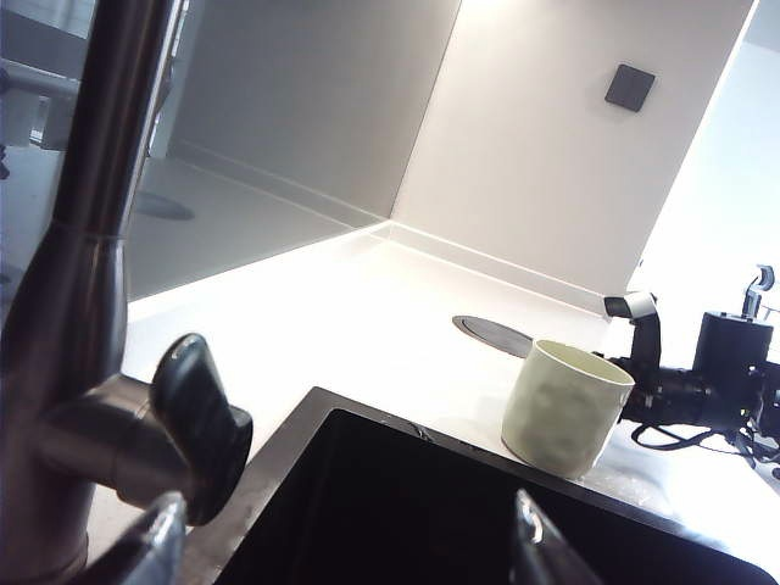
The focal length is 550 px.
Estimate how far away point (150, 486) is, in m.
0.19
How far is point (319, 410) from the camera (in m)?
0.43
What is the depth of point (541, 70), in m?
1.23
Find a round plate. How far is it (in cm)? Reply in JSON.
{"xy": [494, 335], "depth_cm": 84.0}
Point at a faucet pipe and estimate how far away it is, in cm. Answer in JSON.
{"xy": [85, 244], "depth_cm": 18.6}
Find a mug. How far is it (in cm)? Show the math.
Pixel: (567, 408)
Opposite edges: (512, 389), (612, 430)
Size in pixels = sqrt((612 - 512)**2 + (430 - 389)**2) = 108 px
Physical size ~ 9.0 cm
Depth = focal length * physical size / size in pixels = 550 * 9.0 / 108 = 45.8 cm
